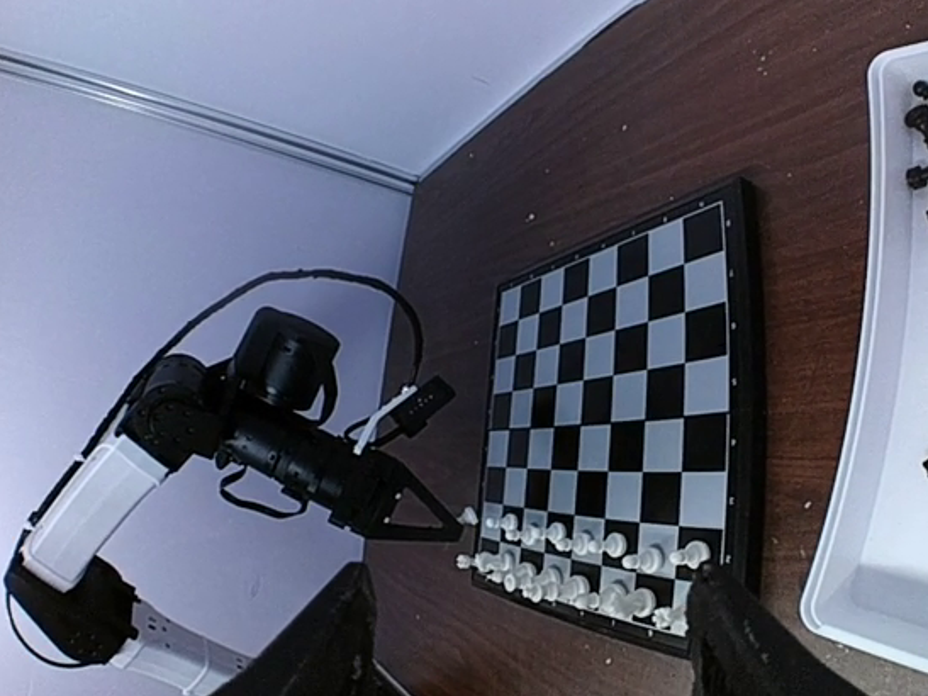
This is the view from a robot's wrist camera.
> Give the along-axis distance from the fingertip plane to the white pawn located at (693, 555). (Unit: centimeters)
13.6 cm
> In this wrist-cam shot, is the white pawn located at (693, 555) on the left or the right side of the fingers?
right
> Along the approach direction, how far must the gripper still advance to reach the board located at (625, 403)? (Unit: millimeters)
243 mm
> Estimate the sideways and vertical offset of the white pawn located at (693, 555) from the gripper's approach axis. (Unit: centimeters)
8.9 cm to the right, 15.7 cm down
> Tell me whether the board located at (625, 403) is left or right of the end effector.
right
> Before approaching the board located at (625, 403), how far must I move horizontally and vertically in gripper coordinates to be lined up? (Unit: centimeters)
6.4 cm to the right, 12.8 cm down
